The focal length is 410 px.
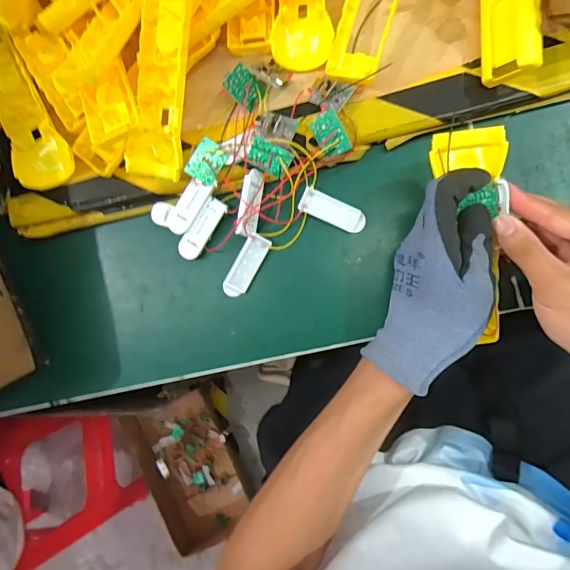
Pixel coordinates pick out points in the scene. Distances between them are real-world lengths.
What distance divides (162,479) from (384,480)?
2.963 feet

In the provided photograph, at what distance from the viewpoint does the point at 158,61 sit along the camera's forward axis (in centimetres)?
33.2

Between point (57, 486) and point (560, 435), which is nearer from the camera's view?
point (560, 435)

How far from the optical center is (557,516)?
14.60 inches

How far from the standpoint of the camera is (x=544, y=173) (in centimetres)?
33.8

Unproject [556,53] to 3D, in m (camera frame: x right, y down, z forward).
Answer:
(0.218, -0.185, 0.323)

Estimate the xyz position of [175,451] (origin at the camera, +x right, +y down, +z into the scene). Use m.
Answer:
(-0.293, 0.445, 1.130)

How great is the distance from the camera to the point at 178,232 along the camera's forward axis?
36.3 centimetres

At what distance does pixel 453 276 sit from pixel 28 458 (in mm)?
1321

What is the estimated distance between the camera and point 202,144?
347 millimetres

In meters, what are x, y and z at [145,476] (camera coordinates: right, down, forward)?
(-0.370, 0.505, 1.124)

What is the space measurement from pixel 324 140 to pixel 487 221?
0.143m

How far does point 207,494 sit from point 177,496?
0.093 meters

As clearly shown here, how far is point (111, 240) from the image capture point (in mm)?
386

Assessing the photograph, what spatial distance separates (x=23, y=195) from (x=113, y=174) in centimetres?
9.1

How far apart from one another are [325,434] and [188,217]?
212 millimetres

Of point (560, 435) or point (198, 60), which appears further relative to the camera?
point (560, 435)

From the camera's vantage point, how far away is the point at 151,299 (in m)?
0.380

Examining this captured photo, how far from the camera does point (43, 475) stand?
1.224 metres

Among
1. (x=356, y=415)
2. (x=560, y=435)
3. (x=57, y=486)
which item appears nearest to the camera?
(x=356, y=415)

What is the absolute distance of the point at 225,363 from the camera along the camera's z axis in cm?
37.2

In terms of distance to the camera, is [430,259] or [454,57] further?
[454,57]

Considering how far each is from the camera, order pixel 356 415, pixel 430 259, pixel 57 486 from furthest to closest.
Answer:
pixel 57 486 > pixel 356 415 > pixel 430 259
